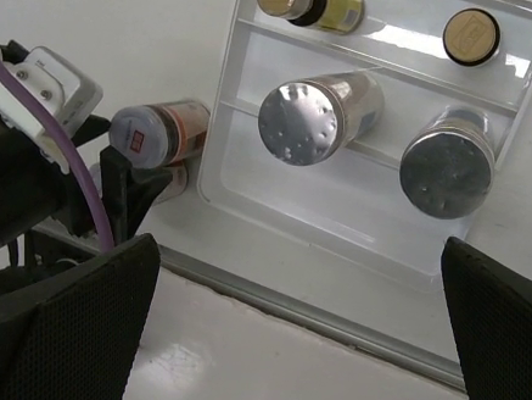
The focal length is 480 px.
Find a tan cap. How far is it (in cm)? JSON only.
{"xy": [471, 33], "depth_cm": 26.8}
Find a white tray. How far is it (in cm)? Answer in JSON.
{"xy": [345, 204], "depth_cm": 48.6}
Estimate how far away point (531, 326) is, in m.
0.09
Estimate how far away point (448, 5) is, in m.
0.41
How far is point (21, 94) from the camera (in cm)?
26.3
